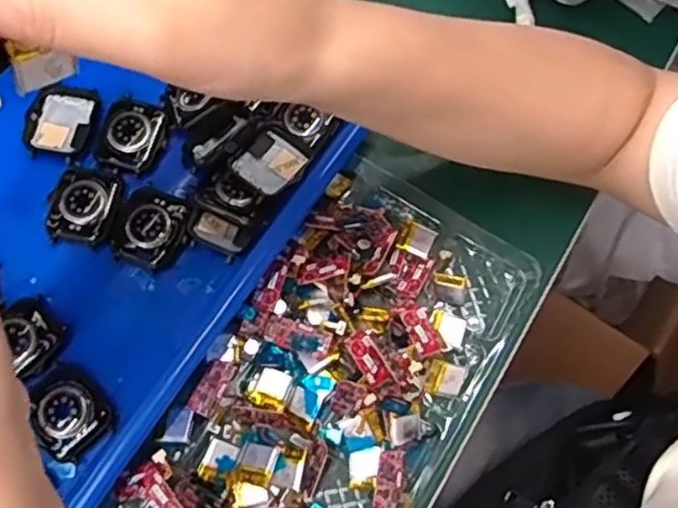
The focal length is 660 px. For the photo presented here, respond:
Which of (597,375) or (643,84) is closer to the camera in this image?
(643,84)

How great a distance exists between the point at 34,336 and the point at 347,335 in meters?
0.161

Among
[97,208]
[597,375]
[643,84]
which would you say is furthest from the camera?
[597,375]

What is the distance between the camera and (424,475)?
0.339 metres

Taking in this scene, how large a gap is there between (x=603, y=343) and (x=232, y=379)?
1.889ft

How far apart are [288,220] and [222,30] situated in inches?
8.26

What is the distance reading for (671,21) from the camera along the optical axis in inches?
16.81

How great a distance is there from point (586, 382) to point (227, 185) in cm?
56.7

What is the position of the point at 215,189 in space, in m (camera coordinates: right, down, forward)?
(-0.067, -0.035, 0.354)

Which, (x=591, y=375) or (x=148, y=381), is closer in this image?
(x=148, y=381)

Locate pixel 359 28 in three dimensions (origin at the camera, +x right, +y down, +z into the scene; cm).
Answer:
(0.7, -7.6, 22.3)

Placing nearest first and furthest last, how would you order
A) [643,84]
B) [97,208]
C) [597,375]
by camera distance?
[643,84] < [97,208] < [597,375]

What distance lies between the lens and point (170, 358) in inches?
14.03

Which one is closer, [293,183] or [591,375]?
[293,183]

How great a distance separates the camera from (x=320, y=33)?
207 mm

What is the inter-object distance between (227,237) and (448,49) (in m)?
0.168

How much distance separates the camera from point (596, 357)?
773mm

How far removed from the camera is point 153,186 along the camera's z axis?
37.0 cm

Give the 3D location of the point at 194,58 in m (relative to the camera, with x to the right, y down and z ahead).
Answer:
(-0.040, -0.054, 0.183)

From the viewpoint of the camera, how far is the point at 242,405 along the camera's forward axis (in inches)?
13.39

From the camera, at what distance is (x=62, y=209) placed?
1.165 feet

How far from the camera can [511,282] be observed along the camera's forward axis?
37.8 cm

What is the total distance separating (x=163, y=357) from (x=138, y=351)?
0.044 feet
